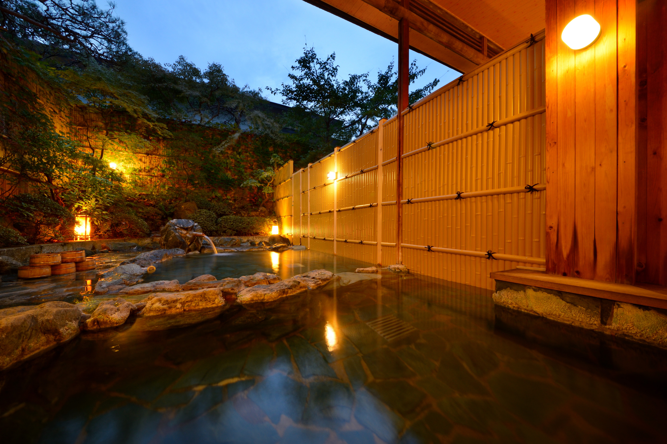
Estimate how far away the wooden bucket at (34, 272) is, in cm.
256.7
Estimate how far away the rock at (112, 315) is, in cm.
153.0
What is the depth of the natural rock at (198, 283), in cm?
236.0
